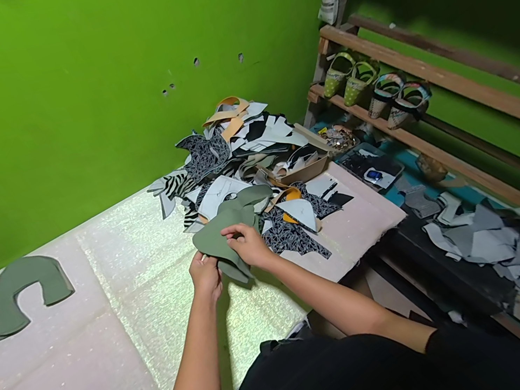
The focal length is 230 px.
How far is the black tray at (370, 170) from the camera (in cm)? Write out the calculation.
Edges: (349, 150), (395, 181)
Actual size ≈ 22.3 cm
Size in the image = √((395 - 349)² + (181 - 150)²) = 55 px
Distance from the camera = focal length · actual size / size in the image = 230 · 22.3 / 55 = 93.3 cm
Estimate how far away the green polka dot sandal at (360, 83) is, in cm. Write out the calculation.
Edges: (373, 66), (344, 104)
Actual size ≈ 16.3 cm
Size in the image = √((373 - 344)² + (104 - 66)²) = 48 px
Distance from the camera = focal length · actual size / size in the image = 230 · 16.3 / 48 = 78.1 cm
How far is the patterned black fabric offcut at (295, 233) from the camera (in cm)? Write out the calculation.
Edges: (270, 210), (328, 258)
Actual size ≈ 21.0 cm
Size in the image = √((328 - 270)² + (258 - 210)²) = 75 px
Distance from the camera = focal length · actual size / size in the image = 230 · 21.0 / 75 = 64.4 cm
